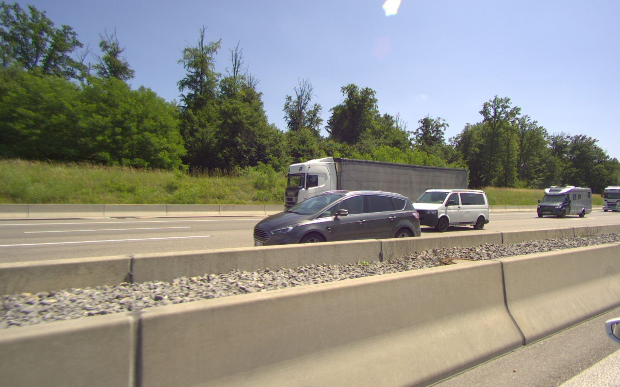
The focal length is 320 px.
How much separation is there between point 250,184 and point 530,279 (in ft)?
93.4

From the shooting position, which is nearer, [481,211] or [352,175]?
[481,211]

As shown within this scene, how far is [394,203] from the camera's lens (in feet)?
31.8

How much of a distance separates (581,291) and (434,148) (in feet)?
238

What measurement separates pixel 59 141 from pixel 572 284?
38.1m

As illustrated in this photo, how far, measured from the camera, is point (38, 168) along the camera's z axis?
26.6 meters

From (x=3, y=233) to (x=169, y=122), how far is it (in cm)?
2817

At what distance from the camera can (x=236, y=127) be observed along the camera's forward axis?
4446 centimetres

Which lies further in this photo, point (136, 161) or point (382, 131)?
point (382, 131)

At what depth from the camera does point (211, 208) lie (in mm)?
22755

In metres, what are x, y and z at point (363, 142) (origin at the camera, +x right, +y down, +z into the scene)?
(9.98, -10.10, 62.69)

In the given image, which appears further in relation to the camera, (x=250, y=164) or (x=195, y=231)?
(x=250, y=164)

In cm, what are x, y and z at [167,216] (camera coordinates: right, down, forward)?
(-883, 123, 1935)

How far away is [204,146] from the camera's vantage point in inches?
1813

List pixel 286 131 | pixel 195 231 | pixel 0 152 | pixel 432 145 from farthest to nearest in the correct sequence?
pixel 432 145 → pixel 286 131 → pixel 0 152 → pixel 195 231

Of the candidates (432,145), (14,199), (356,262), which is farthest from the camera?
(432,145)

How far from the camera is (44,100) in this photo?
3032 cm

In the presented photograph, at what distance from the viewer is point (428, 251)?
522 centimetres

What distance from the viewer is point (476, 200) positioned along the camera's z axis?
53.8 feet

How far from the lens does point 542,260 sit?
403 centimetres

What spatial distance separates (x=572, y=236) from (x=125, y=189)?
86.6 feet

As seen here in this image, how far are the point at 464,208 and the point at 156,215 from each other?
17994 millimetres

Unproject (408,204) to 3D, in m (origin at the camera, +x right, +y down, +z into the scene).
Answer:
(2.75, 0.24, 9.14)
